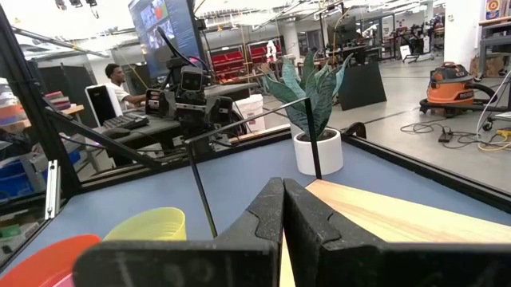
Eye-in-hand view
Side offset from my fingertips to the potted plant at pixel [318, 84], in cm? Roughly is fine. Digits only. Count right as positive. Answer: 11
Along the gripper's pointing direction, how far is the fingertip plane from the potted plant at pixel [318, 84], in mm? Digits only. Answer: 414
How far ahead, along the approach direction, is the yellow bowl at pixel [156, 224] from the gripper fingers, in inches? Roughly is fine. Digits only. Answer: 10
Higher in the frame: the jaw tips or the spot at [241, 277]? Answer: the jaw tips
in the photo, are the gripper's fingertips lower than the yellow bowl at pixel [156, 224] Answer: no
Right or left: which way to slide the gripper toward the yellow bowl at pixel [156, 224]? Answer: left
